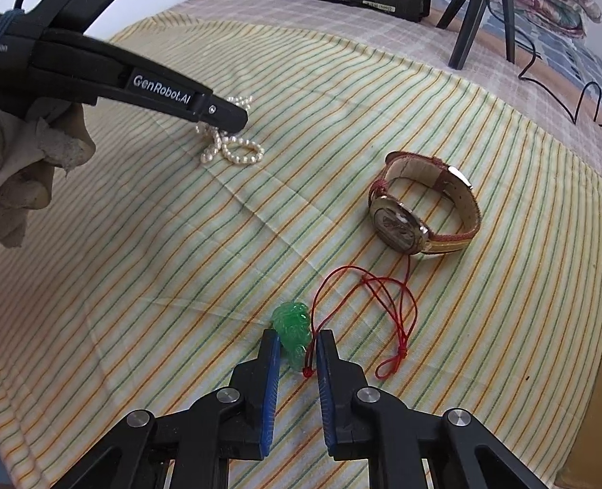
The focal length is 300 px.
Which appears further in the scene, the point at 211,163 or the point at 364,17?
the point at 364,17

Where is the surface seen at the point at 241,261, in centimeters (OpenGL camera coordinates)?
(-2.9, -0.8, -14.4)

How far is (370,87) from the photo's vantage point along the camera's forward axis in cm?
20.7

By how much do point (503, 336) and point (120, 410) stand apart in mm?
196

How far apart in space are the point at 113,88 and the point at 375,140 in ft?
0.496

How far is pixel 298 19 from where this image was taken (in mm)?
288

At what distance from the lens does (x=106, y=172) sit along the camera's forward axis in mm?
182

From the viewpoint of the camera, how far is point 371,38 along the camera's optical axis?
0.848ft

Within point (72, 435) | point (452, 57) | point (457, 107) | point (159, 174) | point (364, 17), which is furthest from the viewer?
point (364, 17)

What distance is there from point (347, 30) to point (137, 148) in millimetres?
257

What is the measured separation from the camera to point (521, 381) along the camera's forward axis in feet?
0.349

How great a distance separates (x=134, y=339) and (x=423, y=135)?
0.214 m

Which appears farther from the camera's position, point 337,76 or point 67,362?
point 337,76

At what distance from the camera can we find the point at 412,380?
114 mm

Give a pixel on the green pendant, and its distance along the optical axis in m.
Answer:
[290, 330], 0.117 m

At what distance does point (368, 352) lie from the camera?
121mm

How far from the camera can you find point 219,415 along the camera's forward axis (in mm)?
62

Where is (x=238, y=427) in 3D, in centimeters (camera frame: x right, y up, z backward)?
(-1.5, -4.5, -6.2)
